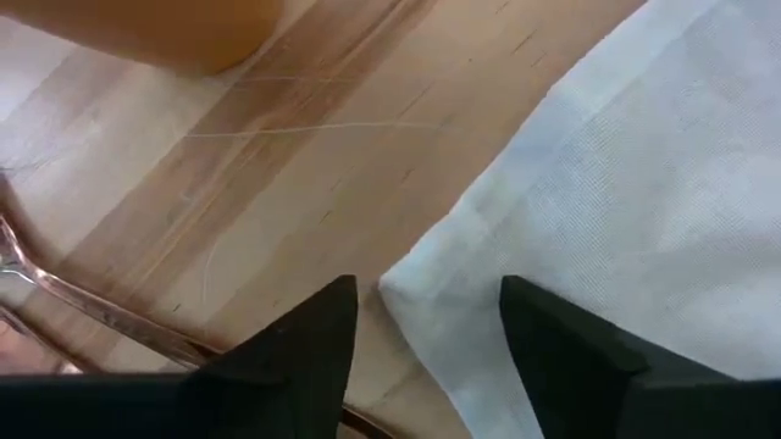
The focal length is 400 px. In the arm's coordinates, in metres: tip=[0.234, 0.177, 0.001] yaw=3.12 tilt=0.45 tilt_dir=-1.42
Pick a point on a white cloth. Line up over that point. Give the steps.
White cloth: at (619, 209)
Spot straight below the gripper: (430, 290)
Offset right in the image ≈ 0.053 m
Offset up in the image ≈ 0.023 m
Image right, in the arm's axes = (cos(yaw), sin(yaw)) = (cos(3.12), sin(3.12)) = (-1.000, 0.022)
Image up, in the arm's axes = (-sin(yaw), cos(yaw)) = (-0.022, -1.000)
Move = offset right × image right + offset up × image up = 0.053 × (-1.000, 0.022) + 0.023 × (-0.022, -1.000) = (-0.054, -0.022) m
Target = tip + move = (0.234, 0.177) + (-0.054, -0.022) = (0.180, 0.155) m
Length of the move = √((-0.054)² + (-0.022)²) = 0.058 m
Lined up before the move (within 0.02 m)? 0.058 ≥ 0.02, so no
